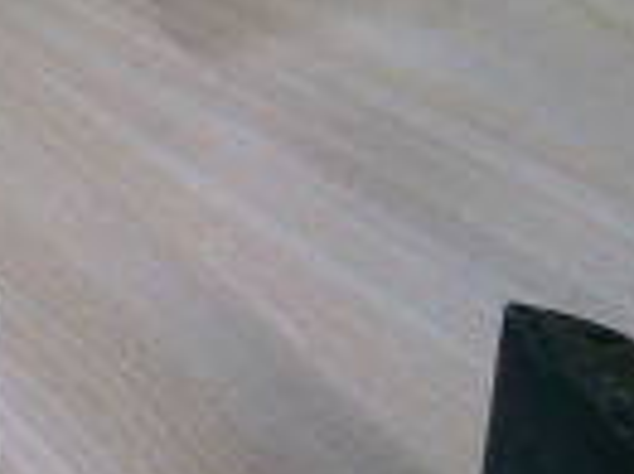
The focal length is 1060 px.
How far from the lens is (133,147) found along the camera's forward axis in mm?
183

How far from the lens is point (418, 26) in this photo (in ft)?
0.61

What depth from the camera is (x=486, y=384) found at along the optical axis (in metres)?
0.16

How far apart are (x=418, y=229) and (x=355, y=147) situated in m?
0.02

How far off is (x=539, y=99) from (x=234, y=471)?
0.08 meters

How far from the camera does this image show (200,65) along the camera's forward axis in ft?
0.62

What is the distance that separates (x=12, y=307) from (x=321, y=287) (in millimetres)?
52

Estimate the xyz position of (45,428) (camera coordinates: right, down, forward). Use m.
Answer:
(-0.043, 0.030, 0.162)

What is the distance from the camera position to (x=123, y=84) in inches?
7.45

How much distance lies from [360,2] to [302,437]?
0.08 m

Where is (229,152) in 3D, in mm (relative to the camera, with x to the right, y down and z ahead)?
(-15, -14, 180)

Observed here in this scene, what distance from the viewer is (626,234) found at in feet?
0.54

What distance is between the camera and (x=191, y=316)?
16.8 centimetres

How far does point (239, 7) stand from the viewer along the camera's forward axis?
193mm

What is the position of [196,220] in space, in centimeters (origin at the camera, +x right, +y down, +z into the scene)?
(-2.1, -0.3, 17.5)

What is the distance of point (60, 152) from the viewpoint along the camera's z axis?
185mm

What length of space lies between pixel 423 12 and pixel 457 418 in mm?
71
